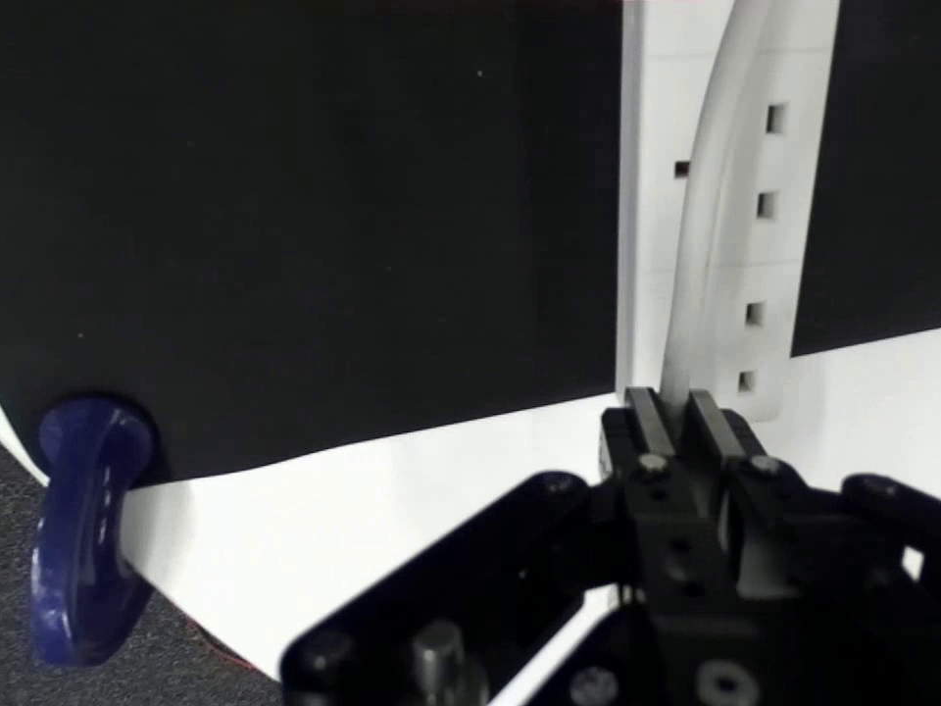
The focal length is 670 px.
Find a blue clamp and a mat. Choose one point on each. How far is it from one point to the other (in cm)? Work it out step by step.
Blue clamp: pixel (88, 529), depth ≈ 20.2 cm
Mat: pixel (313, 217), depth ≈ 19.0 cm
Difference in the image plane ≈ 11.6 cm
Depth difference = 20.2 − 19.0 = 1.2 cm
Total distance = √(difference in the image plane² + depth difference²) = √(11.6² + 1.2²) = 11.7 cm
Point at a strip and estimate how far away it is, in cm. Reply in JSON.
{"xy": [793, 234], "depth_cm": 18.8}
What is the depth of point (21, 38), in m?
0.16
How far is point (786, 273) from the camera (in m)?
0.19
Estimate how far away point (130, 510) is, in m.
0.22
